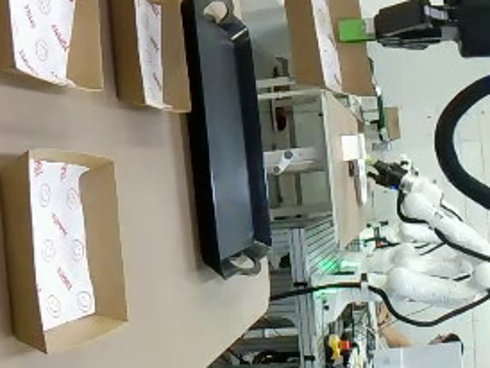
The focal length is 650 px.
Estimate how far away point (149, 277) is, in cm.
66.6
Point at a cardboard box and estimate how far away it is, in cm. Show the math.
Pixel: (97, 183)
Endpoints: (55, 151), (71, 347)
Size in pixels = √((71 - 55)² + (347 - 151)²) = 197 px
Actual size ≈ 15.5 cm
Distance = focal length × actual size / size in pixels = 650 × 15.5 / 197 = 51.1 cm
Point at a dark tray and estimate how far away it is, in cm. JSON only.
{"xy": [233, 122], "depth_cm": 98.4}
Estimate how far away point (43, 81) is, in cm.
47.6
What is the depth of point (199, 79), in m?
0.823
